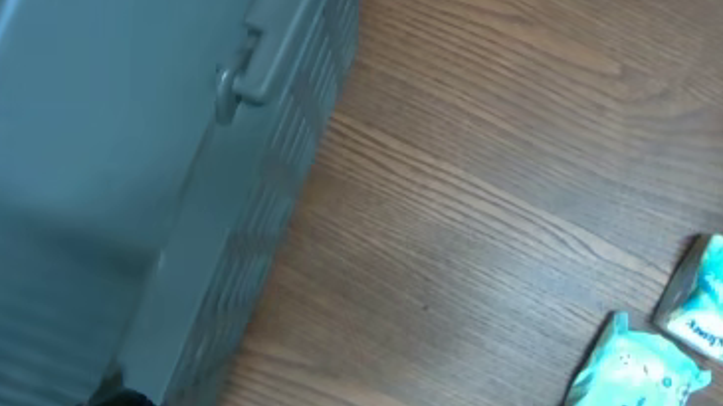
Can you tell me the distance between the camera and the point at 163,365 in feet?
0.642

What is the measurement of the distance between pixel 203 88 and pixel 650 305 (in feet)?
1.114

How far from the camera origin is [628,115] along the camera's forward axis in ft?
1.441

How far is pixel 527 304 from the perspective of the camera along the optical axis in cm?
43.4

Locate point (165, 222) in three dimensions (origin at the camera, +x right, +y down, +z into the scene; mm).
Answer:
(-124, 13, 442)

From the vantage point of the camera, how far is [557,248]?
43.6 centimetres

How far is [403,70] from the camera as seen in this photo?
0.458 m

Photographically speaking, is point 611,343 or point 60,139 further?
point 60,139

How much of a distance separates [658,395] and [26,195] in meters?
0.431

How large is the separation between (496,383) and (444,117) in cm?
18.8

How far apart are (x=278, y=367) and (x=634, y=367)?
0.783 feet

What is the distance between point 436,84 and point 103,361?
0.283 m

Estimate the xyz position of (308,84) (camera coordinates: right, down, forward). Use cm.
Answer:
(-2.4, -5.5, 31.0)

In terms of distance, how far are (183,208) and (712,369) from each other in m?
0.385

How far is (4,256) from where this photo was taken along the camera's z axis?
0.450 meters

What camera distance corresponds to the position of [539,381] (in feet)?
1.405

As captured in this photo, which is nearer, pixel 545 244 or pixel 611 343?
pixel 611 343

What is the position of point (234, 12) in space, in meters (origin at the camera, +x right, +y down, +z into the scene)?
(-0.083, -0.128, 0.452)

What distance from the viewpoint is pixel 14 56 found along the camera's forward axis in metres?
0.461

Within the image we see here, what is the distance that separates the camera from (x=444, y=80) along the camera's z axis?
1.492 ft
